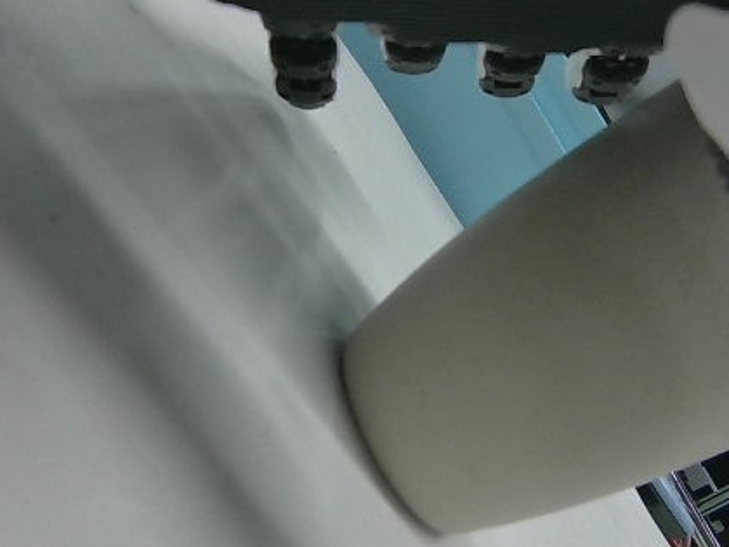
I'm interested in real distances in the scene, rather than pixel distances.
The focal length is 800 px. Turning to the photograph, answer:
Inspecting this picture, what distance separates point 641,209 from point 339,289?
4.00 inches

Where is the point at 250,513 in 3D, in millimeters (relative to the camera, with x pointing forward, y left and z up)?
(124, 17, -36)

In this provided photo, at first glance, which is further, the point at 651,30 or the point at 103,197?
the point at 103,197

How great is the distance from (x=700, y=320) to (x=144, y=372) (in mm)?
92

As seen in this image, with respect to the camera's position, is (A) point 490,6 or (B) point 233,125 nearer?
(A) point 490,6

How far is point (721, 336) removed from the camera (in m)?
0.136

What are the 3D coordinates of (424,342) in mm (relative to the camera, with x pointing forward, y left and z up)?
(166, -12, -14)

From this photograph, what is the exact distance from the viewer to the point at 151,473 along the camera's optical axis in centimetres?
10.8

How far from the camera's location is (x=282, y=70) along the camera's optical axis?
6.43 inches

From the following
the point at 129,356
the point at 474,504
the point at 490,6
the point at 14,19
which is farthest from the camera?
the point at 474,504

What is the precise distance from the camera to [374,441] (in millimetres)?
177

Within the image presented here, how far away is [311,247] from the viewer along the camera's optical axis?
22.0 cm

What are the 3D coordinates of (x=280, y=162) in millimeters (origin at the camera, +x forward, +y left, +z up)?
(238, 25, 33)

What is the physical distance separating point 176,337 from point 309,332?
56 mm

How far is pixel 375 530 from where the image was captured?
0.161 m

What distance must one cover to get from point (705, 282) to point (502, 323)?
0.038m

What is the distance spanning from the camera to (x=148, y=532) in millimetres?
102

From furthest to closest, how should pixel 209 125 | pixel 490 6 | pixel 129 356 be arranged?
pixel 209 125 > pixel 129 356 > pixel 490 6

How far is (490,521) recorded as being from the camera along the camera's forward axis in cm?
17.7

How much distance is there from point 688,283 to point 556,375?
0.097 ft

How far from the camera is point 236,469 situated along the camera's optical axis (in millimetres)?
127

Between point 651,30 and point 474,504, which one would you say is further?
point 474,504

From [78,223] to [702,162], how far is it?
0.103 metres
